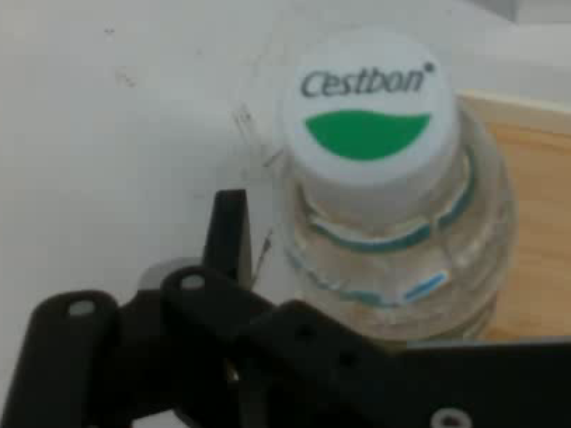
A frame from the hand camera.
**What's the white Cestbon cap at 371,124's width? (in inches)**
1.2 inches.

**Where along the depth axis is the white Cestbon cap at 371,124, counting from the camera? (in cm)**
14.6 centimetres.

